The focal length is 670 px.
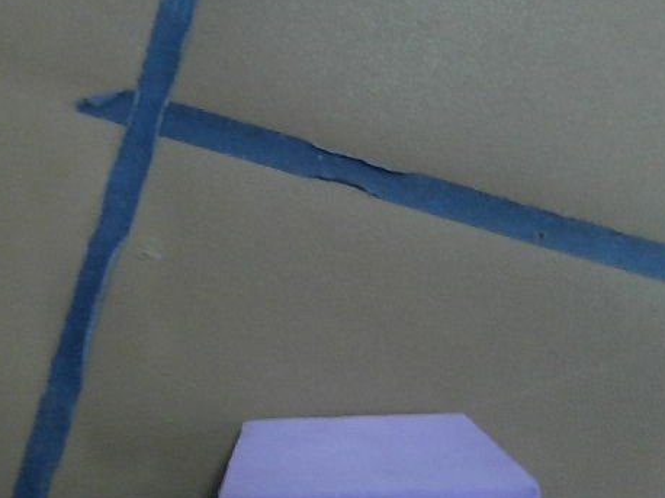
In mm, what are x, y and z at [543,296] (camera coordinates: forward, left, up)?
(188, -58, -13)

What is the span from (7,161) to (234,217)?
0.208 feet

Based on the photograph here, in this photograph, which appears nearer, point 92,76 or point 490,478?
point 490,478

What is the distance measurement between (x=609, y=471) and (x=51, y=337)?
0.157 meters

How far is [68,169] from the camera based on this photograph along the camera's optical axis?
0.181 metres

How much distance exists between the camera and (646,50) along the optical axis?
7.48 inches

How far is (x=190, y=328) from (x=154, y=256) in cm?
2.2

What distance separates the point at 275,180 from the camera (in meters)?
0.184

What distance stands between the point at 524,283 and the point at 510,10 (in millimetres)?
76

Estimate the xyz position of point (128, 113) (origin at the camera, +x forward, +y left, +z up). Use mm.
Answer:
(182, 56, 37)

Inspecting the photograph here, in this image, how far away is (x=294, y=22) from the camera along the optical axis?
185mm

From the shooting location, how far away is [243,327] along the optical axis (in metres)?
0.183

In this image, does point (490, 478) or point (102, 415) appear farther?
point (102, 415)

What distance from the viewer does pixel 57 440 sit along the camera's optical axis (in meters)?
0.180

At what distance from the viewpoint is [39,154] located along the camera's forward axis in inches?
7.11

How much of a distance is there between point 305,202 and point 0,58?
9.2 centimetres

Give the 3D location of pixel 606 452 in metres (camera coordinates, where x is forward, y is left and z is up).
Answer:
(0.188, -0.075, -0.056)

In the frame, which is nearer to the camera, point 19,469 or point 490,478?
point 490,478

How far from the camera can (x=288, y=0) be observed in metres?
0.185

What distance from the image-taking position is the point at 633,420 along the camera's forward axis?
0.189m
